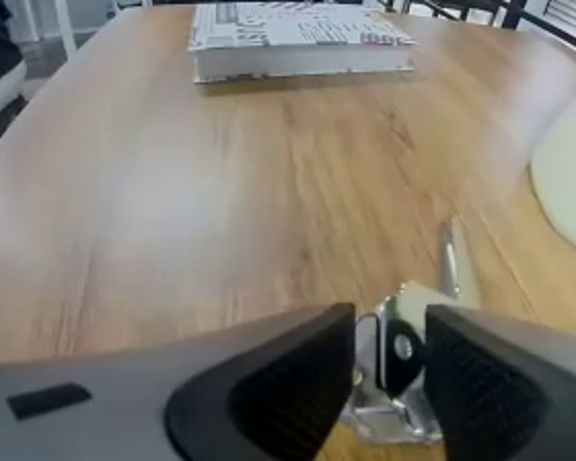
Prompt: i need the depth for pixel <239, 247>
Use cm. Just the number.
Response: 18

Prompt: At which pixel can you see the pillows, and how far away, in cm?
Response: not in frame

